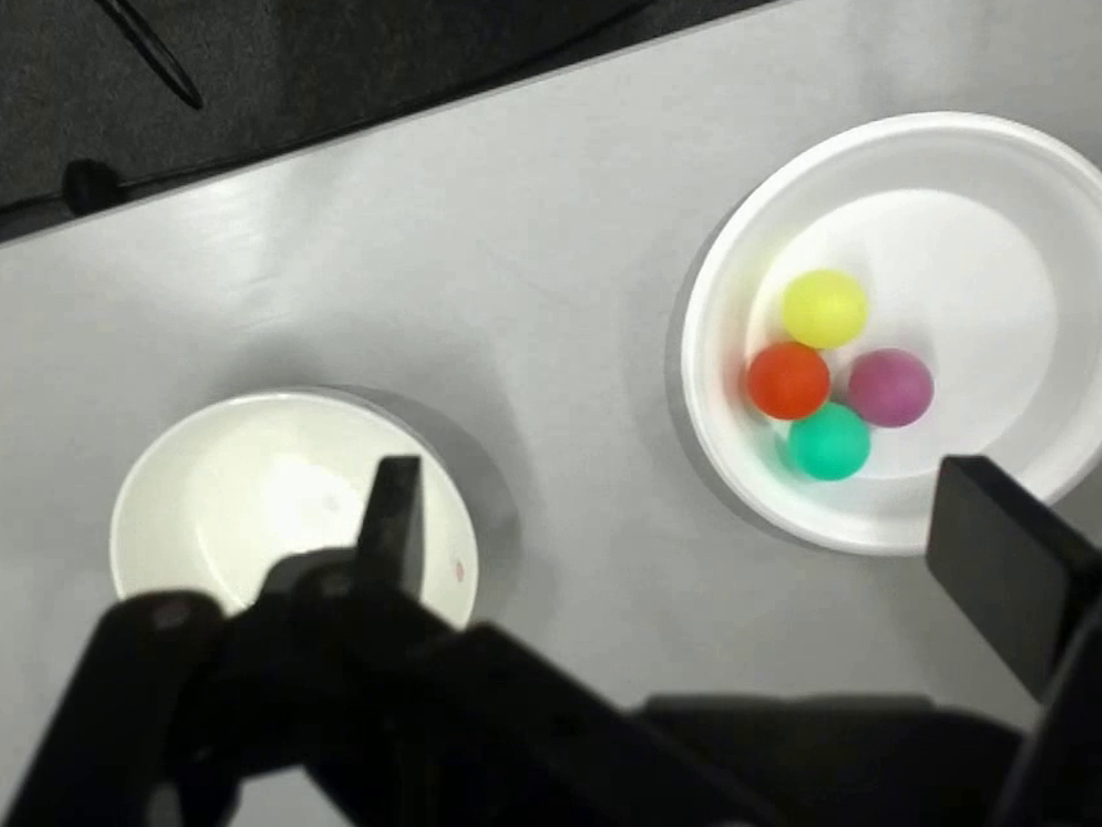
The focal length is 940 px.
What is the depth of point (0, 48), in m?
1.204
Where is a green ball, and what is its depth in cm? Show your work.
Pixel: (829, 441)
Edge pixels: (792, 468), (865, 424)
Span in pixels = √((865 - 792)² + (468 - 424)²) = 85 px
True span ≈ 4.0 cm
Depth = focal length × true span / span in pixels = 940 × 4.0 / 85 = 44.2 cm
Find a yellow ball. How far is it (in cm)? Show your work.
Pixel: (825, 308)
Edge pixels: (779, 309), (868, 309)
Span in pixels = 868 - 779 = 89 px
True span ≈ 4.0 cm
Depth = focal length × true span / span in pixels = 940 × 4.0 / 89 = 42.2 cm
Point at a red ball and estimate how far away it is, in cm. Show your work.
Pixel: (789, 381)
Edge pixels: (758, 410), (816, 352)
Span in pixels = √((816 - 758)² + (410 - 352)²) = 82 px
True span ≈ 3.9 cm
Depth = focal length × true span / span in pixels = 940 × 3.9 / 82 = 44.7 cm
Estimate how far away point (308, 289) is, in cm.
49.2
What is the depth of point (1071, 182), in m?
0.435
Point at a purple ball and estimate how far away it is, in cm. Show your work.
Pixel: (892, 387)
Edge pixels: (889, 349), (889, 428)
Span in pixels = 428 - 349 = 79 px
True span ≈ 3.8 cm
Depth = focal length × true span / span in pixels = 940 × 3.8 / 79 = 45.2 cm
